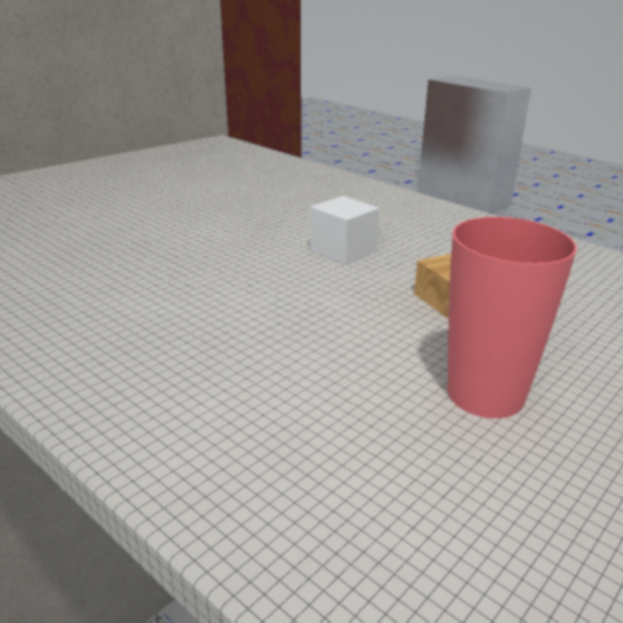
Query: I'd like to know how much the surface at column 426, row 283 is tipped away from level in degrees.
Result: 90
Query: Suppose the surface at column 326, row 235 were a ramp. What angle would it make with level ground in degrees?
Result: 90
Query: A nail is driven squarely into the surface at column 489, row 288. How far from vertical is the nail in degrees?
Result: 86
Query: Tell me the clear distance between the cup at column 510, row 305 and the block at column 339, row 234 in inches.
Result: 7.2
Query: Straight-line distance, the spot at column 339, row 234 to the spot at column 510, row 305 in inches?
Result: 10.1
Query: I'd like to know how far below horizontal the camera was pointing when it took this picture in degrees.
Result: 29
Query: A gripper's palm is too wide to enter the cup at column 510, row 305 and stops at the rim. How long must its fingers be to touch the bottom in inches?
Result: 4.1
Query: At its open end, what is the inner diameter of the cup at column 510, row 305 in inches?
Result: 2.7
